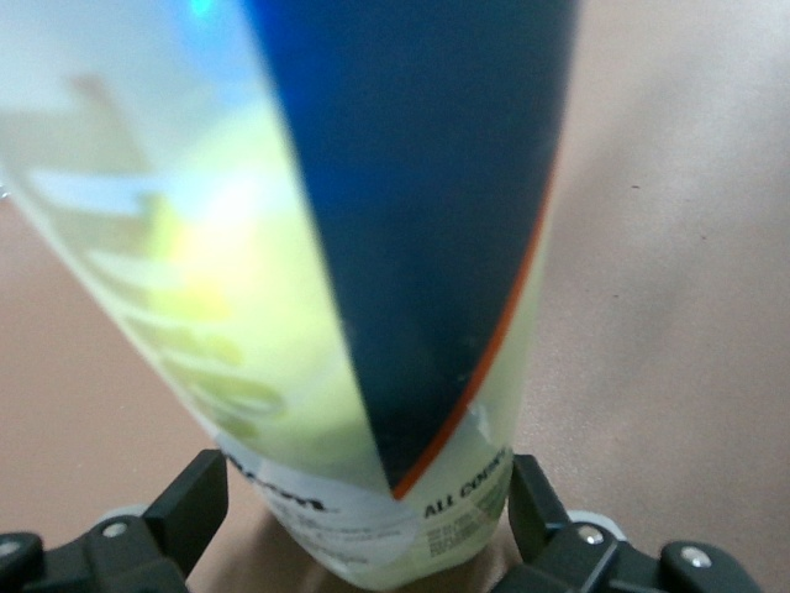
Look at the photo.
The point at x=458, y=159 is thirteen centimetres above the table.
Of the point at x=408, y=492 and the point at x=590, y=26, the point at x=408, y=492 is higher.
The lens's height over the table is seventeen centimetres.
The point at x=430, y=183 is thirteen centimetres above the table.
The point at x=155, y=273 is thirteen centimetres above the table.
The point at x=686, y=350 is zero centimetres above the table.
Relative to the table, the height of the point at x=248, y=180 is fourteen centimetres.
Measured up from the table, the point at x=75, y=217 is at thirteen centimetres.
